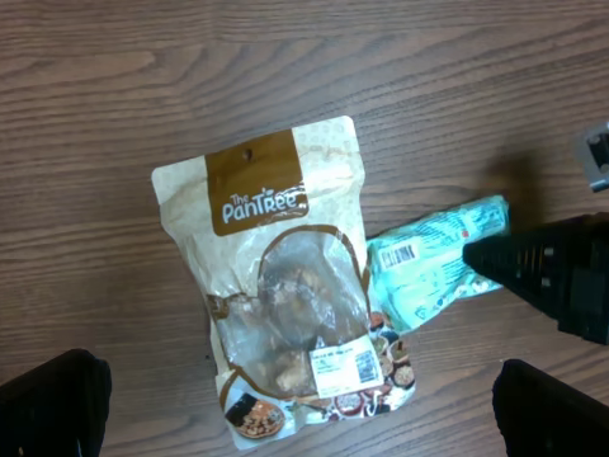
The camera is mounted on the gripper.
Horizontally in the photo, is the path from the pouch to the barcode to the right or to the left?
Right
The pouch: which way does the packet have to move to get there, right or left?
Left
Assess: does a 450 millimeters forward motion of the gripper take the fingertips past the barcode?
Yes
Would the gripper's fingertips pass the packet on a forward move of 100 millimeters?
No
